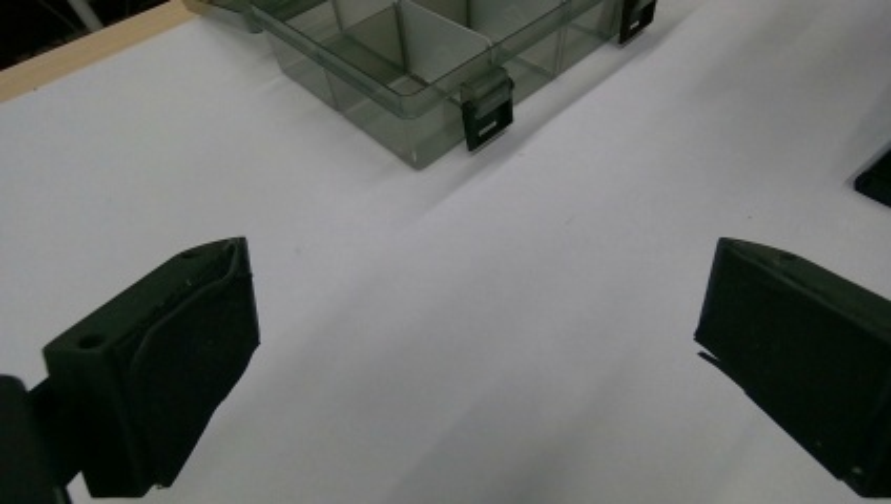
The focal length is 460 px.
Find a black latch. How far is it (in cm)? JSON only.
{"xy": [486, 93], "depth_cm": 19.3}
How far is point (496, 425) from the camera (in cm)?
14.3
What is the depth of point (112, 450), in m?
0.06
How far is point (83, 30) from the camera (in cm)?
146.4
